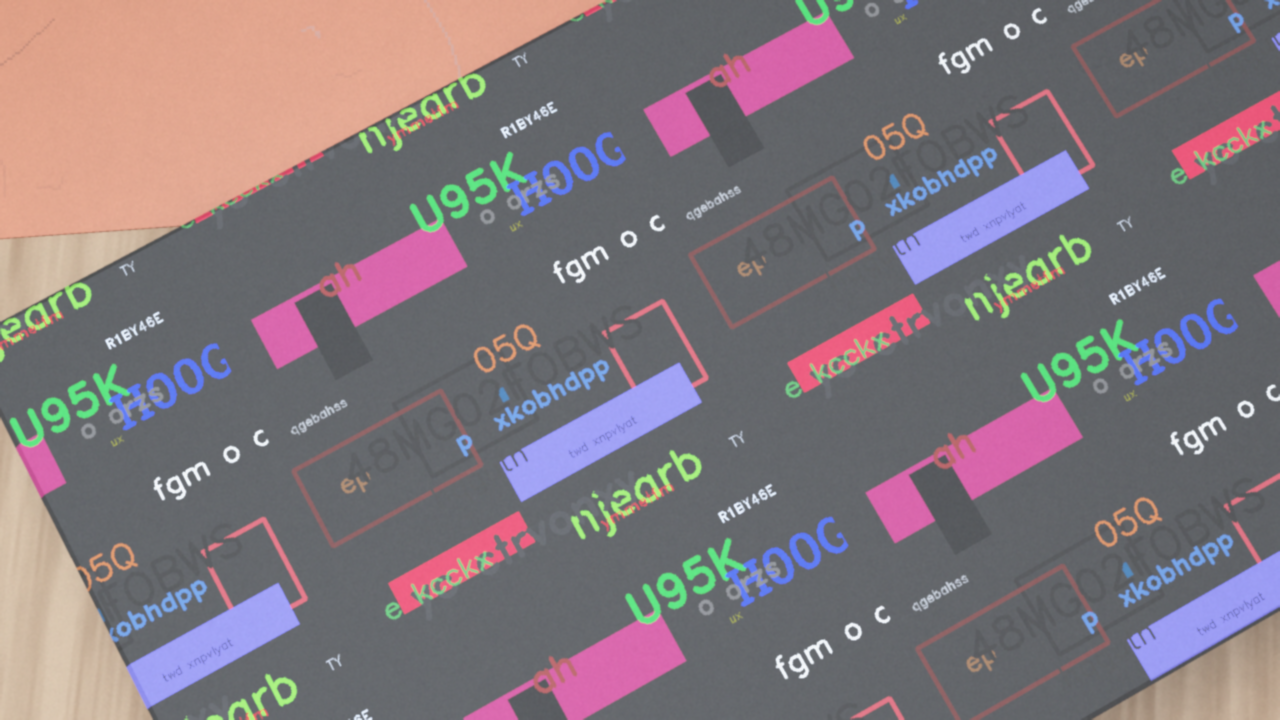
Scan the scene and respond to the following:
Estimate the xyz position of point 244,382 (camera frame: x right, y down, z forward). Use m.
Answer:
(-0.053, 0.003, 0.277)

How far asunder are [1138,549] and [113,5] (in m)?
0.19

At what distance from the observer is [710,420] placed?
276 mm

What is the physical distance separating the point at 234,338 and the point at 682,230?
6.2cm

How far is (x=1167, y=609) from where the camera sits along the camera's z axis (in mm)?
271

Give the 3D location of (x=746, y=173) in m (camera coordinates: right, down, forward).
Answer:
(0.015, -0.025, 0.282)

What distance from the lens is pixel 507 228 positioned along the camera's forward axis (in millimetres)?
281

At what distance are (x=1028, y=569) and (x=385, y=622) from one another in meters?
0.09

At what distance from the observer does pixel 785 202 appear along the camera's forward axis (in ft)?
0.92

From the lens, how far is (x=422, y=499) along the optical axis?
27.4 centimetres

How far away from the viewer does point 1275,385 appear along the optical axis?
0.28m

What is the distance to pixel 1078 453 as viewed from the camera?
0.28 meters

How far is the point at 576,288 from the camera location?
10.99 inches

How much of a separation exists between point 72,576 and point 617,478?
100 mm

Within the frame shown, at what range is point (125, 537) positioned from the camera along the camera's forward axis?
0.897 ft

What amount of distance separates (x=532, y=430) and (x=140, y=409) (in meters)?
0.05

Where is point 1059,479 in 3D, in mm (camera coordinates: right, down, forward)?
(56, 16, 274)

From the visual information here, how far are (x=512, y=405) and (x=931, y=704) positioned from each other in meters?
0.07

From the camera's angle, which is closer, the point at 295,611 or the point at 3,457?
the point at 295,611
